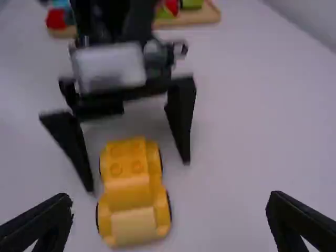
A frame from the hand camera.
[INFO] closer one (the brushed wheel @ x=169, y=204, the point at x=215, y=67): The brushed wheel @ x=169, y=204
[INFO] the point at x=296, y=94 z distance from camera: 30.0 cm
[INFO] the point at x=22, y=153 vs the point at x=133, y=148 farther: The point at x=22, y=153
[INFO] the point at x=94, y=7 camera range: 19.3 cm
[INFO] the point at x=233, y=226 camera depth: 18.2 cm
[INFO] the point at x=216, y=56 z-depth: 36.7 cm
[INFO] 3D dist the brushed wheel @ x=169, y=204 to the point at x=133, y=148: 5.9 cm
